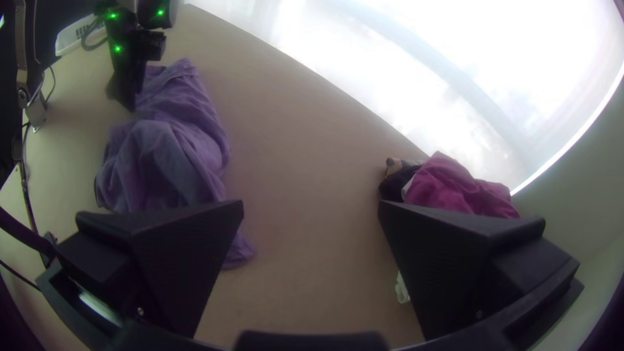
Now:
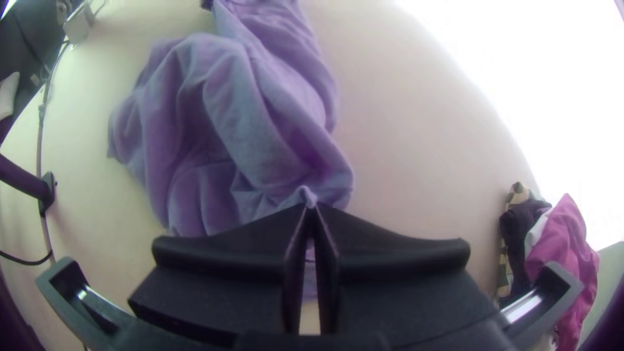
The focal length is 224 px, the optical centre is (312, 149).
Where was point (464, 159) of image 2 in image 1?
[333, 155]
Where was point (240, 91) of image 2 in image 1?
[173, 150]
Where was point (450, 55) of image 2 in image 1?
[319, 81]
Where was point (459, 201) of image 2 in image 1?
[333, 184]
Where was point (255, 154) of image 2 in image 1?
[187, 180]
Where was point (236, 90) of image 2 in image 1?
[171, 150]
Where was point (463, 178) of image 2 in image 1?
[335, 168]
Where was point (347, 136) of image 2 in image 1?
[240, 162]
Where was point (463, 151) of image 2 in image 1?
[332, 150]
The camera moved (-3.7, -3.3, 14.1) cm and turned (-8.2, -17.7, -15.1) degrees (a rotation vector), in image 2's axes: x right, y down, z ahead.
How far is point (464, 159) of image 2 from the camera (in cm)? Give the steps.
Match in image 1: (333, 155)
Lens distortion: too large to triangulate
Estimated depth ≈ 25.5 cm
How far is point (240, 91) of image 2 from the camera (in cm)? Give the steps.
Match in image 1: (173, 150)
Lens distortion: too large to triangulate
Estimated depth ≈ 13.6 cm
